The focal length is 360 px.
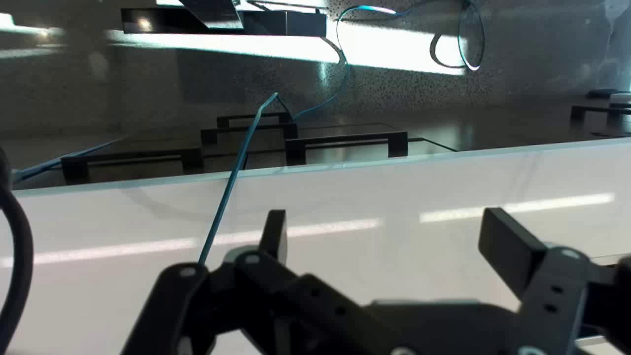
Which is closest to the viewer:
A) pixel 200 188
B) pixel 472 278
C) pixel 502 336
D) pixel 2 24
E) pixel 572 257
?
pixel 502 336

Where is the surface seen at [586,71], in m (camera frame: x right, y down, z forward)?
(0.738, -0.296, 0.994)

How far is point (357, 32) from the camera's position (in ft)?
2.990

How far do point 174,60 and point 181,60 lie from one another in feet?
0.063

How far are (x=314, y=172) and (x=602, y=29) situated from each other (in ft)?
3.492

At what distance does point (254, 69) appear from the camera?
977 mm

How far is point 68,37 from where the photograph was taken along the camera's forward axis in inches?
36.40

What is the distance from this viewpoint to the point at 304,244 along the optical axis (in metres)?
0.359

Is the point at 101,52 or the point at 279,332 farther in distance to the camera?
the point at 101,52

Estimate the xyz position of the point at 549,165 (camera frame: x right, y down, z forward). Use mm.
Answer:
(237, -14, 371)

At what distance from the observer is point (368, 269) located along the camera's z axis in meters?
0.374

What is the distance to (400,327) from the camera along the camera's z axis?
86mm

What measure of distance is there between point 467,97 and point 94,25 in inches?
39.01

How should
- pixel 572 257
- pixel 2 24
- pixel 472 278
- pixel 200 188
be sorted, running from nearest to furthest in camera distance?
pixel 572 257 < pixel 200 188 < pixel 472 278 < pixel 2 24

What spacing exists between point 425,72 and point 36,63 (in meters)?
1.006

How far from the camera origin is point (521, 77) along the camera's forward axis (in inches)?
38.59

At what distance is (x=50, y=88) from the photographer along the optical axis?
0.947 m

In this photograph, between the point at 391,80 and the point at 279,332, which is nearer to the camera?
the point at 279,332

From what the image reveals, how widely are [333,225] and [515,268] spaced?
0.233 meters

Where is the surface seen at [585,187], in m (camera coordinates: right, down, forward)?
(0.282, 0.008, 0.381)

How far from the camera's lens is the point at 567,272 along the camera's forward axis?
0.105 m

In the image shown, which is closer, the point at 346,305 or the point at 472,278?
the point at 346,305

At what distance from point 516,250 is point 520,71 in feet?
3.343
